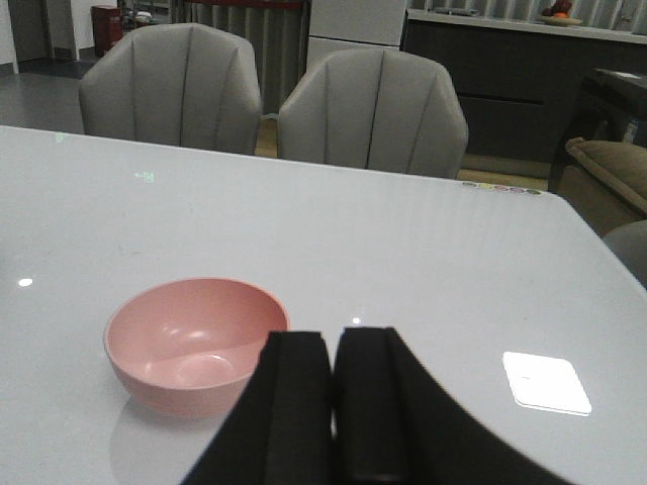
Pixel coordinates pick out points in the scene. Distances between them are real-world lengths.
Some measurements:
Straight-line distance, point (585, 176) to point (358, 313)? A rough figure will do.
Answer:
That's roughly 1.27 m.
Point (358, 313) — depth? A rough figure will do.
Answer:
0.51 m, roughly.
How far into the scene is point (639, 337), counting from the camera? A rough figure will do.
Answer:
I'd estimate 0.52 m.
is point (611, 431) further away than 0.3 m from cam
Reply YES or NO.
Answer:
YES
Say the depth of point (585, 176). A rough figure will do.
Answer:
I'd estimate 1.51 m.
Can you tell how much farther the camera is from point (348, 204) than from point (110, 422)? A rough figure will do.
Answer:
About 0.41 m further away.
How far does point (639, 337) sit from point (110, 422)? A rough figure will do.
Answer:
About 0.51 m apart.
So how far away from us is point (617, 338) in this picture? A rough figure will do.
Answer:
Maybe 0.52 m.
